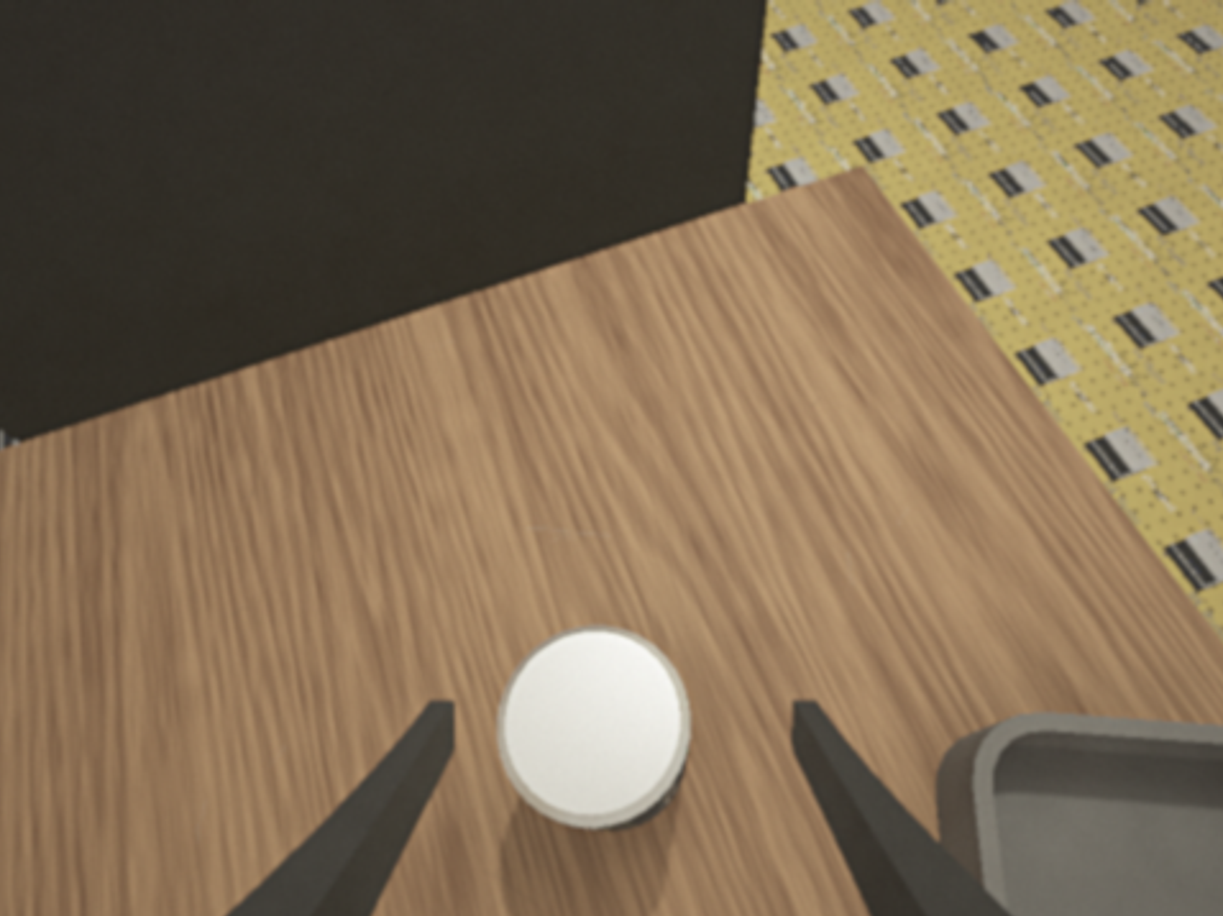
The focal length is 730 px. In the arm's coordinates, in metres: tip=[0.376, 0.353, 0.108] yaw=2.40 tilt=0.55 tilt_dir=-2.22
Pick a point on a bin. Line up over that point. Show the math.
Bin: pixel (1124, 843)
Spot straight below the gripper: (648, 779)
Offset right in the picture: about 0.216 m
Offset up in the picture: about -0.022 m
Picture right, in the arm's axes = (cos(yaw), sin(yaw)) = (cos(2.40), sin(2.40)) = (-0.737, 0.675)
Picture up, in the arm's axes = (-sin(yaw), cos(yaw)) = (-0.675, -0.737)
Move = offset right * picture right + offset up * picture up = 0.216 * (-0.737, 0.675) + (-0.022) * (-0.675, -0.737) = (-0.144, 0.162) m
Target = tip + move = (0.376, 0.353) + (-0.144, 0.162) = (0.232, 0.515) m
Length of the move = sqrt((-0.144)^2 + 0.162^2) = 0.217 m
Lined up before the move (within 0.02 m)? 0.217 >= 0.02, so no
